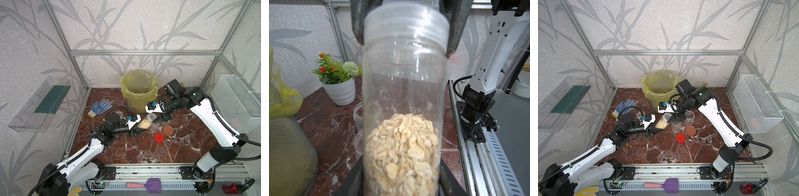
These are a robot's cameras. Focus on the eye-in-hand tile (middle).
**Question:** Looking at this photo, is pixel <520, 29> or pixel <489, 40> farther from where the picture was taken?
**Answer:** Pixel <489, 40>.

**Question:** Which one is closer to the lens, pixel <503, 182> or pixel <277, 169>, in this image?
**Answer:** Pixel <277, 169>.

**Question:** What is the depth value of pixel <333, 111>? Report lengths in cm. Don't use digits.
**Answer:** Forty-nine centimetres.

**Question:** the camera and pixel <302, 60> less than 100 centimetres apart? Reply YES or NO.
**Answer:** YES.

